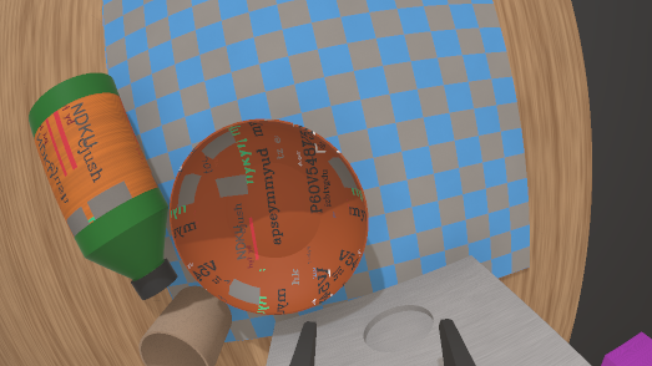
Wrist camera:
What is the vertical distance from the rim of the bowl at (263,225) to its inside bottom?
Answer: 0.030 meters
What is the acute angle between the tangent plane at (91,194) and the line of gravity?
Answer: 65 deg
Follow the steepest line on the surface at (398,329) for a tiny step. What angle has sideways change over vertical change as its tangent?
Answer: 0 deg
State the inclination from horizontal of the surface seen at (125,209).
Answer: 49 deg
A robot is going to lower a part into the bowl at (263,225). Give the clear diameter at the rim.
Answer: 0.114 meters
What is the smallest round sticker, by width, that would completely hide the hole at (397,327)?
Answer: 0.042 meters
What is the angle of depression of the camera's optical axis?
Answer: 81 deg
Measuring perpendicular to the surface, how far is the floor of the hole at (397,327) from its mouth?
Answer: 0.005 meters
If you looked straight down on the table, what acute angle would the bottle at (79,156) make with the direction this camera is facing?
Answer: 22 deg
